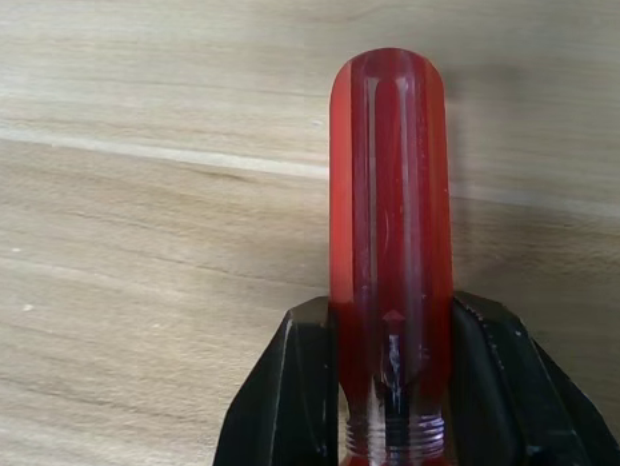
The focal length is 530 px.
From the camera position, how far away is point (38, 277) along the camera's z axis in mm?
127

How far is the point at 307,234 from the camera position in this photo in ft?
0.399

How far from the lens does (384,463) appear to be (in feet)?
0.287

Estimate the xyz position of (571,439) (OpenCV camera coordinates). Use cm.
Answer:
(3.2, 2.5, 6.0)

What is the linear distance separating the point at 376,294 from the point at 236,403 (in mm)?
32

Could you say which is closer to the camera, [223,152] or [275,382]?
[275,382]

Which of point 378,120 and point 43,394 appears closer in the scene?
point 378,120

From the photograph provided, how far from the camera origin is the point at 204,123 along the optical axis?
13.3 cm

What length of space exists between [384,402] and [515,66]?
8.8cm

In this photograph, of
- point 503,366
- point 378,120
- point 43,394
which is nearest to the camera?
point 503,366

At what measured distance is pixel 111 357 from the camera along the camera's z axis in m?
0.119

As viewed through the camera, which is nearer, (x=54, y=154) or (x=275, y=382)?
(x=275, y=382)

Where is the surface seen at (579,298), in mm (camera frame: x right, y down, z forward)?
(58, 14, 109)

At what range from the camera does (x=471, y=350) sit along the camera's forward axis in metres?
0.079

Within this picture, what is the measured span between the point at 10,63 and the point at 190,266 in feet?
0.251

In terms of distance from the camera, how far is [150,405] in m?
0.114

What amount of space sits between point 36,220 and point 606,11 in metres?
0.150

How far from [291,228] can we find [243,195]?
14 millimetres

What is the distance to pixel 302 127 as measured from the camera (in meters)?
0.130

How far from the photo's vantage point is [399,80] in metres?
0.099

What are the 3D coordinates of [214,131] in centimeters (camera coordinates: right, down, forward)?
(-2.3, -2.5, 13.2)

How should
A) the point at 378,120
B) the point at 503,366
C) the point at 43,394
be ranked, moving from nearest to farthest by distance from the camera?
the point at 503,366
the point at 378,120
the point at 43,394

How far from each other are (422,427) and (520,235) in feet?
0.166
